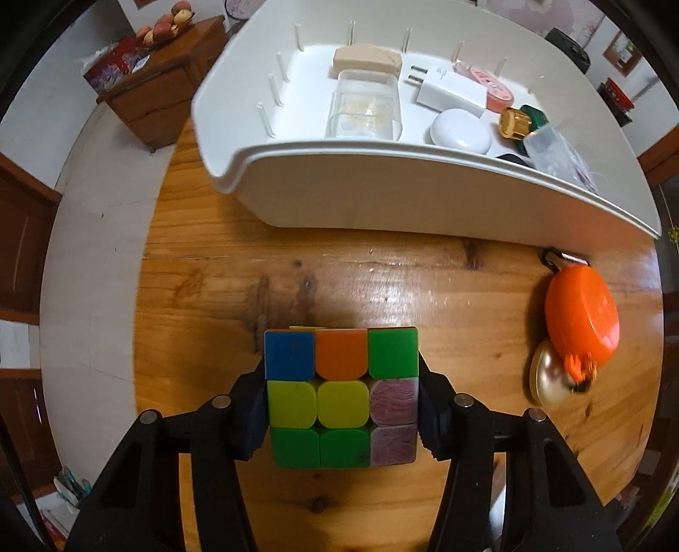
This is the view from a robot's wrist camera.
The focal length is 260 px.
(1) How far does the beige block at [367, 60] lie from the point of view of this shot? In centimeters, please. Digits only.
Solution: 15.7
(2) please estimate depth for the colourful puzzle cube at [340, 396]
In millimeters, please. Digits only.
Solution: 85
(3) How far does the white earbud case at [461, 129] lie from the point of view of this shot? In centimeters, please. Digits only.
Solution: 14.9
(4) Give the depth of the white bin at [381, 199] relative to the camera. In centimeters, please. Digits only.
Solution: 10.8
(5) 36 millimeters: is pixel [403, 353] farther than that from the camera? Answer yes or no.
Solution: yes
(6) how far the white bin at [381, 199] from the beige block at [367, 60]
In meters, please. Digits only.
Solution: 0.158
